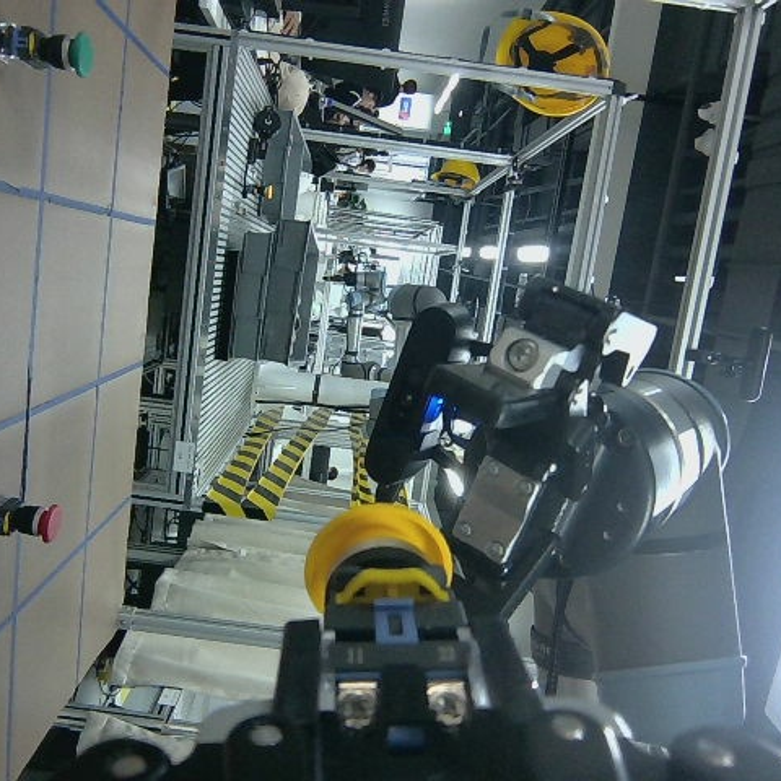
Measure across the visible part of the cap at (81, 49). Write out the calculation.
Actual size ≈ 3.7 cm
Opposite edges: (81, 33), (81, 75)
Size in pixels = 75 - 33 = 42 px
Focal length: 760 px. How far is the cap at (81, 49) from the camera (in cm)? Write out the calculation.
Depth = focal length × actual size / size in pixels = 760 × 3.7 / 42 = 67.0 cm
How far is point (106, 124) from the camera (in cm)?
97.9
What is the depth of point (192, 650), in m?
1.841
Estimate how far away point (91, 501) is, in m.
1.099
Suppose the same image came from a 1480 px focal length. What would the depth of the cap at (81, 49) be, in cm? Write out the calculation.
Depth = focal length × actual size / size in pixels = 1480 × 3.7 / 42 = 130.4 cm
